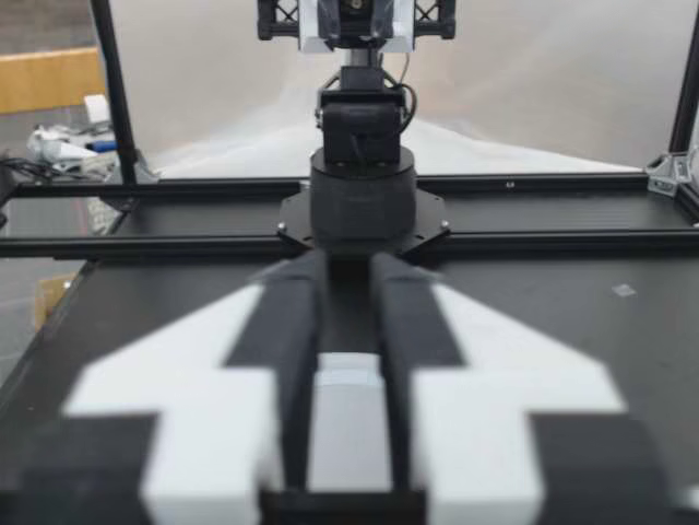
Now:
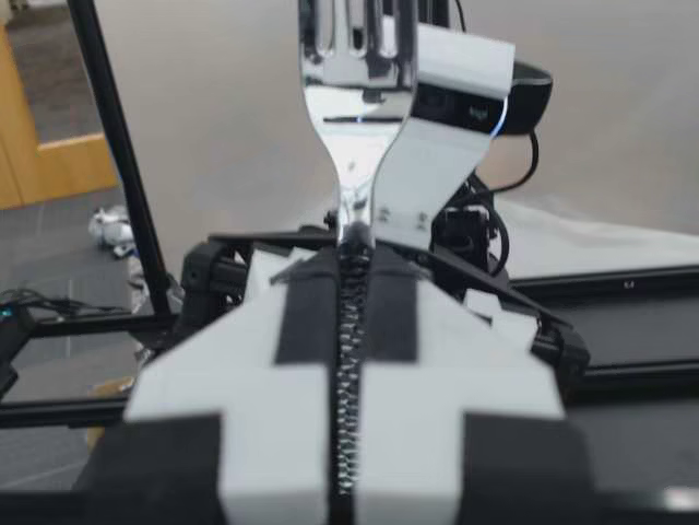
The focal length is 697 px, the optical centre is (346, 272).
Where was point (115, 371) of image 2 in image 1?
[57, 272]
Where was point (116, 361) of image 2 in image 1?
[58, 264]
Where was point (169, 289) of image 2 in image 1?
[137, 162]
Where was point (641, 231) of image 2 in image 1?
[527, 150]
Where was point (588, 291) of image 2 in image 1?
[477, 187]
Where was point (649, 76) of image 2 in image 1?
[540, 20]
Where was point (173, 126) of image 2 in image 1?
[149, 21]
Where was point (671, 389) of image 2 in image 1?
[526, 252]
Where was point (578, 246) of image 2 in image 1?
[476, 158]
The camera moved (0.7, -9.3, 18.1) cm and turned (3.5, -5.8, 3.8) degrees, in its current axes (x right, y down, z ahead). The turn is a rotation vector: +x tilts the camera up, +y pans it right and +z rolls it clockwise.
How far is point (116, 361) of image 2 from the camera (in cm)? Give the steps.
Match in image 1: (58, 264)
Lens distortion: small
Corrected for the turn = (58, 264) rotated by (-3.5, 5.8, -3.8) degrees = (139, 322)
Shift in y = 322 − 361 = -39 px
Pixels from centre = 322 − 272 = 50 px
Depth = (focal length × move down − pixels from centre × move ahead) / shift = (697 × (-9.3) − 50 × 18.1) / (-39) = (-6482.1 − 905) / (-39) = -7387.1 / (-39) = 189.4 cm
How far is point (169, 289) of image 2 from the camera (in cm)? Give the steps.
Match in image 1: (137, 162)
Lens distortion: small
Corrected for the turn = (137, 162) rotated by (-3.5, 5.8, -3.8) degrees = (208, 219)
Shift in y = 219 − 289 = -70 px
Pixels from centre = 219 − 272 = -53 px
Depth = (focal length × move down − pixels from centre × move ahead) / shift = (697 × (-9.3) − (-53) × 18.1) / (-70) = (-6482.1 − (-959.3)) / (-70) = -5522.8 / (-70) = 78.9 cm
